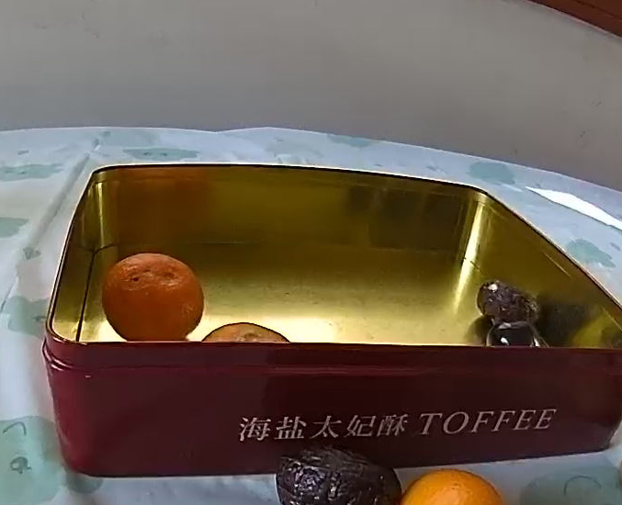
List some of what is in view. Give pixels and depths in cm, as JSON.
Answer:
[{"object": "toffee tin", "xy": [342, 409], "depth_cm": 17.0}]

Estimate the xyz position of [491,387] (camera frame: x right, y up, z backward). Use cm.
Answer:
(6.2, -4.1, -18.1)

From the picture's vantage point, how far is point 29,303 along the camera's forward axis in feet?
0.812

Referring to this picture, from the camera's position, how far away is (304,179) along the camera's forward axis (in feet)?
1.068

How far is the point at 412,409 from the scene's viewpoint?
0.579ft

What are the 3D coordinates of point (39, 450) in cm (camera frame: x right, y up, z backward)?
(-9.0, -6.5, -16.5)

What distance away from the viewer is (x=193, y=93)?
68.4 centimetres

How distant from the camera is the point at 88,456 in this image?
157 mm

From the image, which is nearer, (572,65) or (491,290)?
(491,290)

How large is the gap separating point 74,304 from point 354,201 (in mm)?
184

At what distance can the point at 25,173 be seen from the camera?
0.425m

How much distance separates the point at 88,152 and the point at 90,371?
38.6 cm

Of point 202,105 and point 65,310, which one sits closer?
point 65,310

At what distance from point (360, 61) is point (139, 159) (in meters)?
0.349

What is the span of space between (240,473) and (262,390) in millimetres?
34

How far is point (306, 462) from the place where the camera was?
5.84 inches

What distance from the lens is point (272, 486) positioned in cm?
17.1

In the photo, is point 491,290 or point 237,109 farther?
point 237,109
